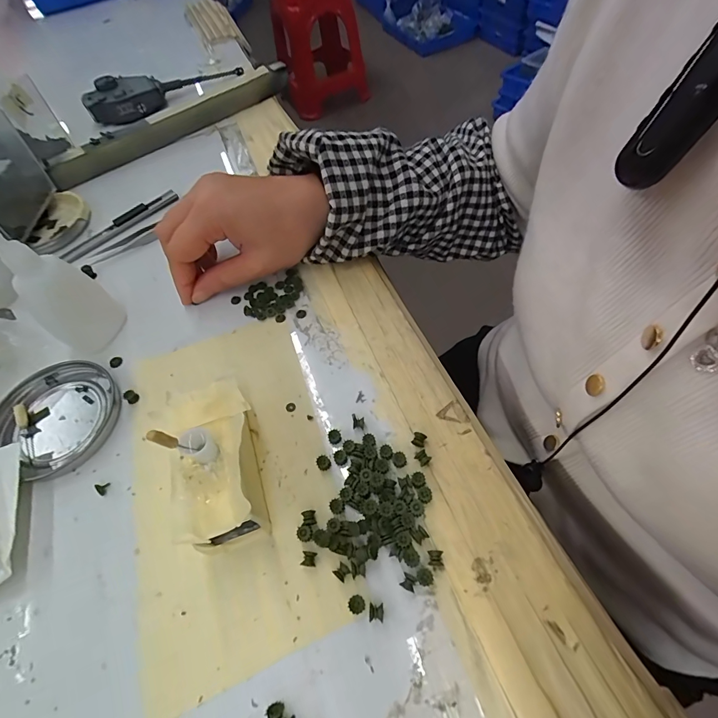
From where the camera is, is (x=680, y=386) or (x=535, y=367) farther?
(x=535, y=367)

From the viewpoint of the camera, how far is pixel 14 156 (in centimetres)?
35.9

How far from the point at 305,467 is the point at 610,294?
179 millimetres

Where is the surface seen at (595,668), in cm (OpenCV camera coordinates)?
(9.8, 12.8, 16.2)

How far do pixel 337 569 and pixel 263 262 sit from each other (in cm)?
19.7

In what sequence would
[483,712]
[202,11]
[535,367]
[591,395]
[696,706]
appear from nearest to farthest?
1. [483,712]
2. [591,395]
3. [535,367]
4. [696,706]
5. [202,11]

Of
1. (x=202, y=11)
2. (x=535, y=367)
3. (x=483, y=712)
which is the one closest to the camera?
(x=483, y=712)

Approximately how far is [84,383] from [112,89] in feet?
1.266

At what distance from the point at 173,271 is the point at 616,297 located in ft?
0.865

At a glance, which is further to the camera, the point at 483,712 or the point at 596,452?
the point at 596,452

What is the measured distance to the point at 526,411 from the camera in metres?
0.290

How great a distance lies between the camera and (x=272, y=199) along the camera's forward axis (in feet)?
0.829

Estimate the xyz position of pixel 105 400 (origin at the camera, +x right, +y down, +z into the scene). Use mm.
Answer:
(-166, 28, 257)

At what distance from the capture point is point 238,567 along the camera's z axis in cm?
19.7

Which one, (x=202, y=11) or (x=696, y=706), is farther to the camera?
(x=202, y=11)

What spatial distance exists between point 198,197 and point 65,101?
1.035 meters

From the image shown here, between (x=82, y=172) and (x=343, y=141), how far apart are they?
312 millimetres

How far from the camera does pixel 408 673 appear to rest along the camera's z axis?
0.169 m

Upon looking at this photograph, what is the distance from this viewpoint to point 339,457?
219 mm

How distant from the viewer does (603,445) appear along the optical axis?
7.90 inches

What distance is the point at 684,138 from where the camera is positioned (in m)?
0.145

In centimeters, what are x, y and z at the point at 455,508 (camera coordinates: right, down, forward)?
(5.0, 7.8, 20.3)

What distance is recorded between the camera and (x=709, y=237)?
0.150 meters
